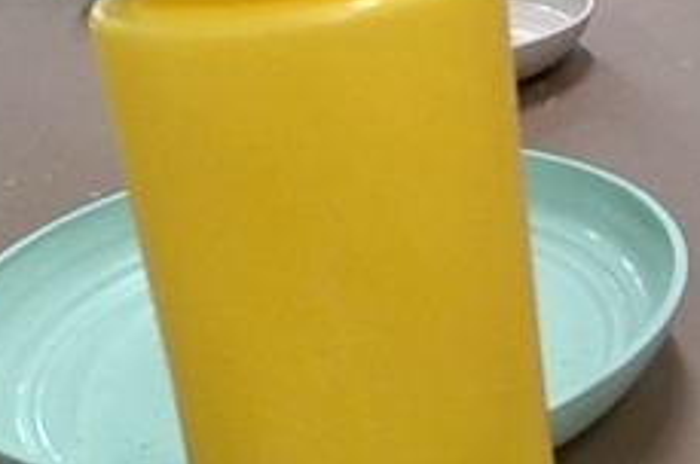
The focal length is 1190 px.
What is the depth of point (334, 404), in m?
0.13
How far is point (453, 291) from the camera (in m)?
0.13
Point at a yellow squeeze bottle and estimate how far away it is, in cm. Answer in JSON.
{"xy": [304, 35], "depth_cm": 11.3}
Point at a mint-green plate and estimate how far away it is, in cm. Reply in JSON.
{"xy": [44, 361], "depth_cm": 31.9}
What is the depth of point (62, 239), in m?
0.37
